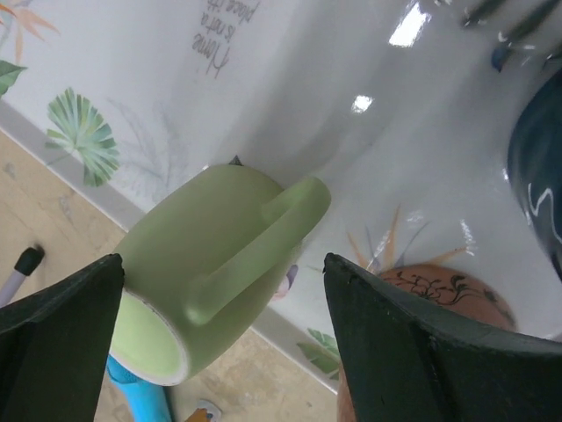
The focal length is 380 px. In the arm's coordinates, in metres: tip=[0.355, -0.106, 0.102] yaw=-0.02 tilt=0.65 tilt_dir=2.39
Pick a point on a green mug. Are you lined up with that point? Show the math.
Green mug: pixel (207, 251)
Going straight down, the gripper lands at: (221, 283)
Offset right in the picture ~ -0.014 m
Offset up in the picture ~ 0.006 m
Picture right, in the arm's axes = (cos(yaw), sin(yaw)) = (cos(-0.02), sin(-0.02)) = (1.000, -0.020)
Picture up, in the arm's axes = (-sin(yaw), cos(yaw)) = (0.020, 1.000)
Move = offset right * picture right + offset up * picture up = -0.014 * (1.000, -0.020) + 0.006 * (0.020, 1.000) = (-0.014, 0.006) m
Target = tip + move = (0.355, -0.106) + (-0.014, 0.006) = (0.341, -0.100) m
Distance to move = sqrt((-0.014)**2 + 0.006**2) = 0.015 m
Lined up (within 0.02 m)? 0.015 < 0.02, so yes
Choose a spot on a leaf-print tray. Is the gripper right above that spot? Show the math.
Leaf-print tray: pixel (347, 91)
Going straight down, the gripper lands at: (221, 283)
Offset right in the picture ~ 0.022 m
Offset up in the picture ~ 0.066 m
Picture right, in the arm's axes = (cos(yaw), sin(yaw)) = (cos(-0.02), sin(-0.02)) = (1.000, -0.020)
Picture up, in the arm's axes = (-sin(yaw), cos(yaw)) = (0.020, 1.000)
Move = offset right * picture right + offset up * picture up = 0.022 * (1.000, -0.020) + 0.066 * (0.020, 1.000) = (0.023, 0.066) m
Target = tip + move = (0.355, -0.106) + (0.023, 0.066) = (0.378, -0.040) m
Distance to move = sqrt(0.023**2 + 0.066**2) = 0.070 m
Lined up (within 0.02 m)? 0.070 >= 0.02, so no
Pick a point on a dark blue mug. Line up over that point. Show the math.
Dark blue mug: pixel (549, 163)
Going straight down, the gripper lands at: (221, 283)
Offset right in the picture ~ 0.095 m
Offset up in the picture ~ 0.052 m
Picture right, in the arm's axes = (cos(yaw), sin(yaw)) = (cos(-0.02), sin(-0.02)) = (1.000, -0.020)
Picture up, in the arm's axes = (-sin(yaw), cos(yaw)) = (0.020, 1.000)
Move = offset right * picture right + offset up * picture up = 0.095 * (1.000, -0.020) + 0.052 * (0.020, 1.000) = (0.096, 0.050) m
Target = tip + move = (0.355, -0.106) + (0.096, 0.050) = (0.451, -0.056) m
Distance to move = sqrt(0.096**2 + 0.050**2) = 0.108 m
Lined up already (within 0.02 m)? 0.108 >= 0.02, so no
